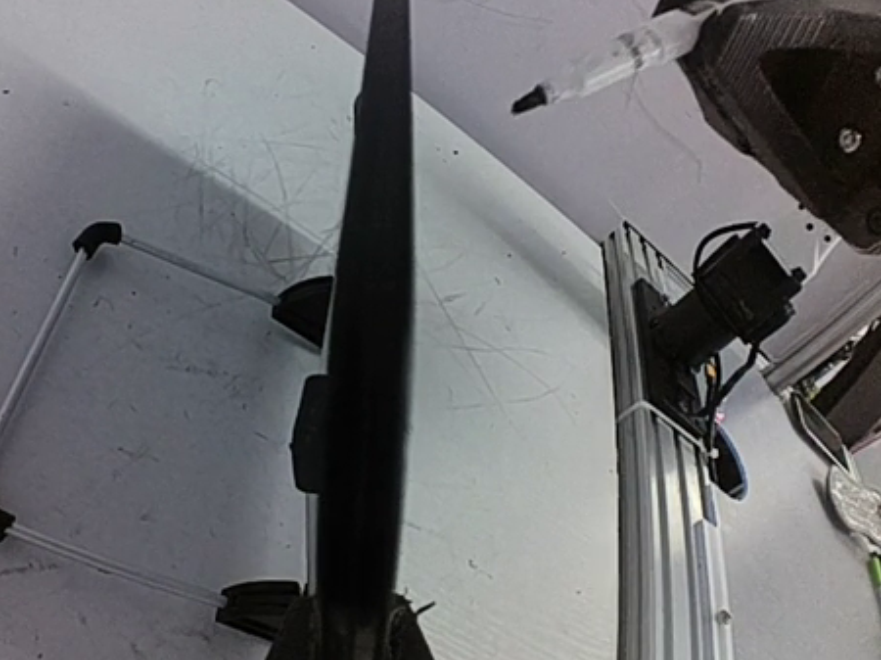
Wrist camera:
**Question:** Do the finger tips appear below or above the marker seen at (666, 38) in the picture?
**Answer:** The finger tips appear below the marker seen at (666, 38) in the picture.

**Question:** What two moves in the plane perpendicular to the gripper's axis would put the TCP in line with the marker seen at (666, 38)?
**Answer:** To line the gripper up with the marker seen at (666, 38) in its own frame, it should move 6.7 cm right and 7.9 cm up.

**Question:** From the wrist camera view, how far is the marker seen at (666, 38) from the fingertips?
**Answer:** Distance from the claw tips to the marker seen at (666, 38) is estimated at 12.8 cm.

